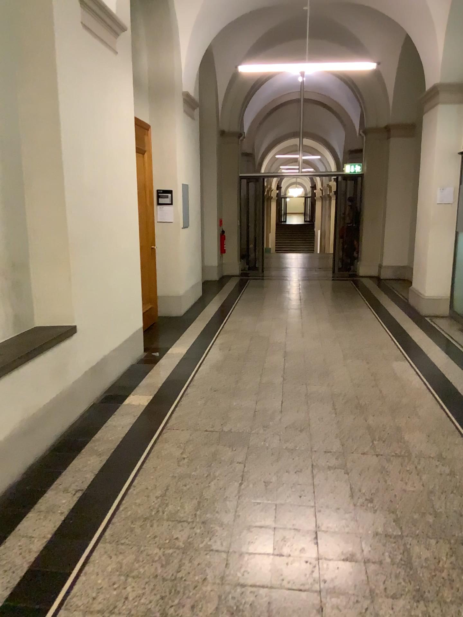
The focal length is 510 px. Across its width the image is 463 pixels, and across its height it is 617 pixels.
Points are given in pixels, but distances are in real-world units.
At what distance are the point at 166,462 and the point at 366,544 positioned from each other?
1.27 m

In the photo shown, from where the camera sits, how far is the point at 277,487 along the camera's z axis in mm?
2842

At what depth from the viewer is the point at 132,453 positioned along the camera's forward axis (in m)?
3.22

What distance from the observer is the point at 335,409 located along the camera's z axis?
3859 mm

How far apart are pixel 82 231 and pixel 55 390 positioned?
1.19 m

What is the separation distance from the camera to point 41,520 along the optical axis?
2.53 m

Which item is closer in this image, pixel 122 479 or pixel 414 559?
pixel 414 559

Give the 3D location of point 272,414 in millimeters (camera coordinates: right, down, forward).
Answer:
(310, 834, 3791)

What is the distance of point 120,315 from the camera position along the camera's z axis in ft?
15.5

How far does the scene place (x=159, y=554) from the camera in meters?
2.29

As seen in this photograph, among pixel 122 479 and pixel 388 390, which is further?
pixel 388 390

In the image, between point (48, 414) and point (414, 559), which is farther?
point (48, 414)

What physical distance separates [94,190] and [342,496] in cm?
284

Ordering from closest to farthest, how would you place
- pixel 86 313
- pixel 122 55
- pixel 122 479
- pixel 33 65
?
pixel 122 479, pixel 33 65, pixel 86 313, pixel 122 55

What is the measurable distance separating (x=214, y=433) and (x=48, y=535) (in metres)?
1.32

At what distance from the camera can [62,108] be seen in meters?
3.45

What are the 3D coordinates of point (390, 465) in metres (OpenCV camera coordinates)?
(0.95, 0.97, 3.05)

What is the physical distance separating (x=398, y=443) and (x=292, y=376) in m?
1.42

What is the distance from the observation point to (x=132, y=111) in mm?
4996

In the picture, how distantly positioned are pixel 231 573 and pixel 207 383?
2.31 metres

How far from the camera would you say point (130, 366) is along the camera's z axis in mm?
4844

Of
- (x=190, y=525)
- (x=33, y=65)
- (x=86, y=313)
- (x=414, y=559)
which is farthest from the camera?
(x=86, y=313)

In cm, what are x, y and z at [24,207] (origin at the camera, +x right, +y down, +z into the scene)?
(-137, -63, 340)
